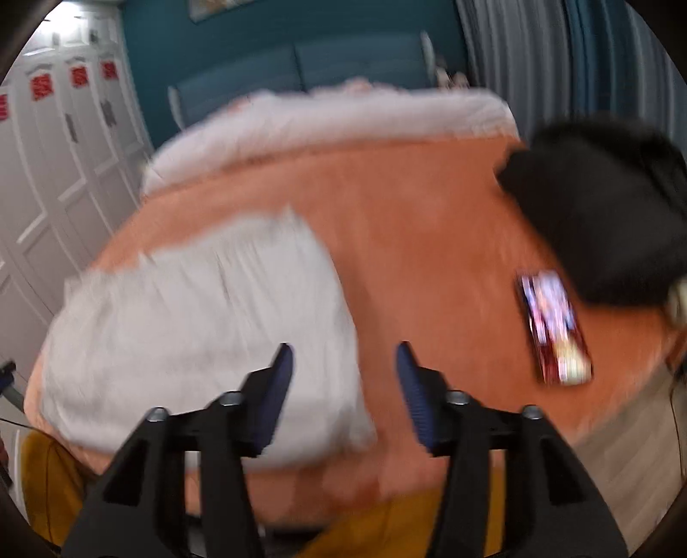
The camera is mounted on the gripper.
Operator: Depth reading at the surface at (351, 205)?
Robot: 20.5 inches
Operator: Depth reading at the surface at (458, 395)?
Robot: 2.9 inches
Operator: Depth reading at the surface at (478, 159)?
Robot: 25.6 inches
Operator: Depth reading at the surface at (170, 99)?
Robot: 50.1 inches
